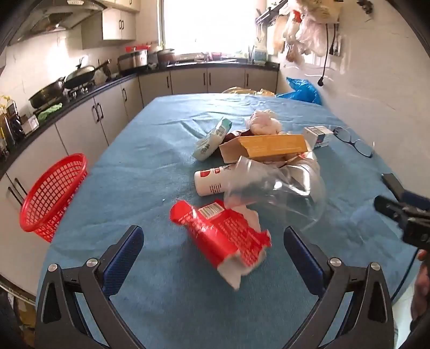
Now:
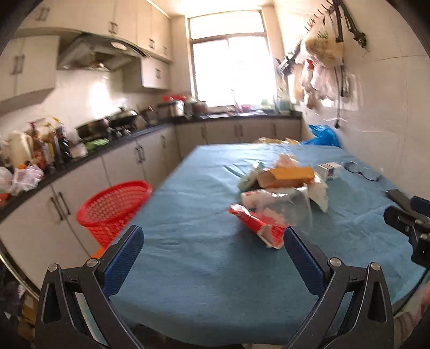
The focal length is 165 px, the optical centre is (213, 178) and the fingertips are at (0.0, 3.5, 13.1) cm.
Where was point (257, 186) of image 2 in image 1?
[219, 158]
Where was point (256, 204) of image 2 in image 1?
[216, 190]
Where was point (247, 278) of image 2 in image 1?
[202, 319]
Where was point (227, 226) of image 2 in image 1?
[174, 227]
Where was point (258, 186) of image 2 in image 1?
[221, 159]
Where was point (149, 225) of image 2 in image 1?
[77, 227]
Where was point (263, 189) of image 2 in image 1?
[228, 166]
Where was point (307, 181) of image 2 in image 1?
[295, 155]
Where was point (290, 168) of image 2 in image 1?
[272, 136]
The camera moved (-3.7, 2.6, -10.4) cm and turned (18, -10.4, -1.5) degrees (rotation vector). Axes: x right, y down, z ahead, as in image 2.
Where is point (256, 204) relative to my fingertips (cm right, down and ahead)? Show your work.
In image 1: (216, 190)
Lens distortion: small
Without the rotation = (216, 190) rotated by (-18, 10.4, 1.5) degrees = (247, 247)
Disparity in y = 247 - 204 = 43 px
Pixels from centre = 247 - 178 = 69 px
Depth = (focal length * move down - pixels from centre * move ahead) / disparity = (165 * 2.6 - 69 * (-10.4)) / 43 = (429 - (-717.6)) / 43 = 1146.6 / 43 = 26.7 cm
Right of the camera: about 7.1 cm
Down from the camera: about 4.4 cm
Offset = (right, down, depth) - fingertips = (7.1, 4.4, 26.7) - (0.0, 3.5, 13.1) = (7.1, 0.9, 13.6) cm
Would the fingertips close on that exact spot? no
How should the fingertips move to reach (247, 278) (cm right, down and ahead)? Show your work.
In image 1: (202, 319)
Lens distortion: too large to triangulate
Depth: about 16.0 cm
Right of the camera: about 3.8 cm
Down from the camera: about 11.4 cm
Offset = (right, down, depth) - fingertips = (3.8, 11.4, 16.0) - (0.0, 3.5, 13.1) = (3.8, 7.9, 2.9) cm
Would the fingertips close on that exact spot? no
